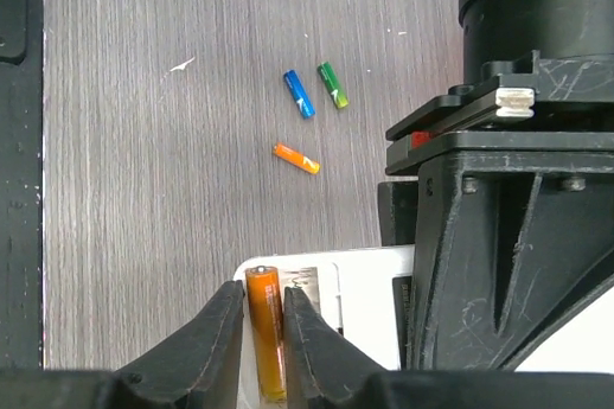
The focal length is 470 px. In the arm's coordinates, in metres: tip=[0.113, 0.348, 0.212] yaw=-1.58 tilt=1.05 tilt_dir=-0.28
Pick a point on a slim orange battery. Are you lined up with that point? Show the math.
Slim orange battery: at (263, 293)
Where the gripper would land, going straight down: (142, 290)
Offset right in the image ~ -0.007 m (as if seen from straight overhead; perspective puts the point's pixel right of the landing spot)
Offset up in the image ~ 0.000 m
Image right, in the arm's axes = (cos(yaw), sin(yaw)) = (cos(-1.58), sin(-1.58)) = (-0.009, -1.000)
Image up, in the arm's axes = (-sin(yaw), cos(yaw)) = (1.000, -0.009)
Move = offset right * image right + offset up * image up = -0.007 * (-0.009, -1.000) + 0.000 * (1.000, -0.009) = (0.000, 0.007) m
Goal = tip + move = (0.113, 0.348) + (0.000, 0.007) = (0.113, 0.355) m
Length of the move = sqrt(0.000**2 + 0.007**2) = 0.007 m
Lined up (within 0.02 m)? 0.007 < 0.02, so yes
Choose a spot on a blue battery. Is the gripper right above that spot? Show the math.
Blue battery: at (293, 82)
Where the gripper would land, going straight down: (142, 290)
Offset right in the image ~ 0.116 m
Offset up in the image ~ 0.178 m
Image right, in the arm's axes = (cos(yaw), sin(yaw)) = (cos(-1.58), sin(-1.58)) = (-0.009, -1.000)
Image up, in the arm's axes = (-sin(yaw), cos(yaw)) = (1.000, -0.009)
Move = offset right * image right + offset up * image up = 0.116 * (-0.009, -1.000) + 0.178 * (1.000, -0.009) = (0.177, -0.118) m
Goal = tip + move = (0.113, 0.348) + (0.177, -0.118) = (0.290, 0.230) m
Length of the move = sqrt(0.177**2 + (-0.118)**2) = 0.213 m
Lined up (within 0.02 m)? 0.213 >= 0.02, so no
